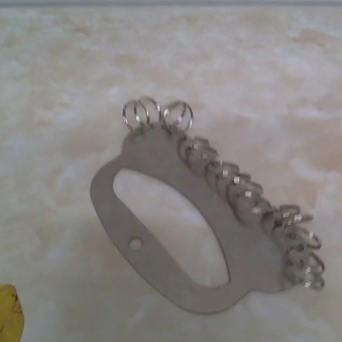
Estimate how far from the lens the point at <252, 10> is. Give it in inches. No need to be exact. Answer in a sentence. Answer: Looking through the camera, the point at <252, 10> is about 15 in away.
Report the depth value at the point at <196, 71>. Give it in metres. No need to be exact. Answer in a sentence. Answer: In this image, the depth of the point at <196, 71> is roughly 0.33 m.
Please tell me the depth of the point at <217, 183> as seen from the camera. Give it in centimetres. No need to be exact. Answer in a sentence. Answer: The range from the camera to the point at <217, 183> is 25 cm.
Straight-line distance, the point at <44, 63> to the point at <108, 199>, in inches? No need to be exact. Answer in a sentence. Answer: Measured in 3D, the distance from the point at <44, 63> to the point at <108, 199> is 6 in.
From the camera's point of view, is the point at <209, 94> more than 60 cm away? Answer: No.
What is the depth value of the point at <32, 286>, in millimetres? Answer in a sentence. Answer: From where the picture was taken, the point at <32, 286> is about 219 mm away.
